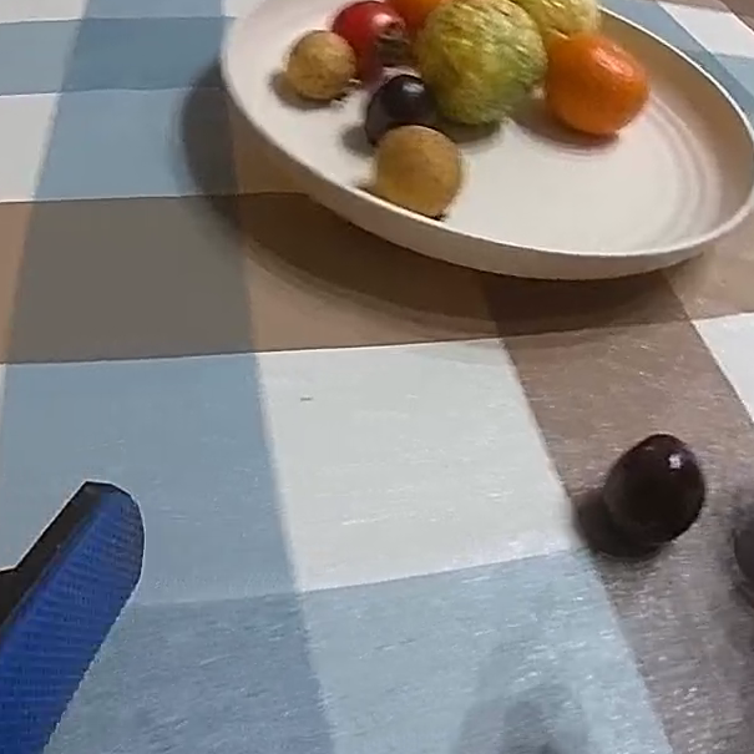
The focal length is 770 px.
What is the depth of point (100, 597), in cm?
9.3
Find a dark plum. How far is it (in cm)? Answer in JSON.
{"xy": [653, 490], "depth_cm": 16.1}
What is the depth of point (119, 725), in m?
0.114
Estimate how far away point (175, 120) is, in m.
0.255
